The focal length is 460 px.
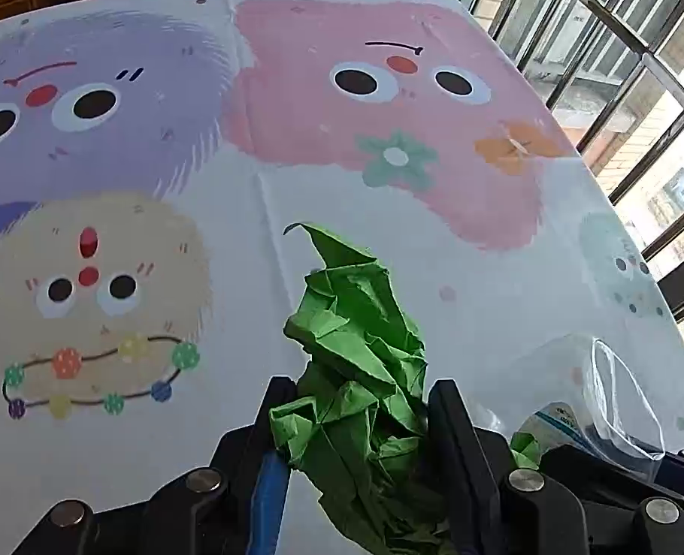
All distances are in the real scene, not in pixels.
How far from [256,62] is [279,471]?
36.2 cm

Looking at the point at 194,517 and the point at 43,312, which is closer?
the point at 194,517

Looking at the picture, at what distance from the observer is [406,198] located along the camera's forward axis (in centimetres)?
31.1

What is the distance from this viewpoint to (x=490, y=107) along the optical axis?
1.286ft

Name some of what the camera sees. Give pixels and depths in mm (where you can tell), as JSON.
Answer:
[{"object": "white cloth", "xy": [379, 233], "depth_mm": 292}, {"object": "clear plastic bottle", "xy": [590, 398]}, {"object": "crumpled green paper wad", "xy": [364, 390], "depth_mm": 92}]

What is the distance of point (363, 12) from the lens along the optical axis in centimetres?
44.3

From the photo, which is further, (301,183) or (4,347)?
(301,183)

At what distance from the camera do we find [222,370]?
0.23 metres

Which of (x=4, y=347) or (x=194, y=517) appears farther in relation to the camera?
(x=4, y=347)

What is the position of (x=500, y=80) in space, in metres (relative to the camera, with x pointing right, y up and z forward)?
(0.162, 0.203, 0.423)

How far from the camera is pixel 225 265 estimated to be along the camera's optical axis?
261 mm

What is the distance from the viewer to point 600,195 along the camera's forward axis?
362 mm

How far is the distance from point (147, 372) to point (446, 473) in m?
0.18

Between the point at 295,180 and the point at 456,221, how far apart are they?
11.3 cm

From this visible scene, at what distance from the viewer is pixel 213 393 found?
0.22 meters

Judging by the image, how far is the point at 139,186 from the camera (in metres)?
0.28

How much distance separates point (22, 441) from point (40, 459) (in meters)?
0.01

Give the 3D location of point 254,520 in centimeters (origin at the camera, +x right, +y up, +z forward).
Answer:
(-1.5, -4.0, 6.8)
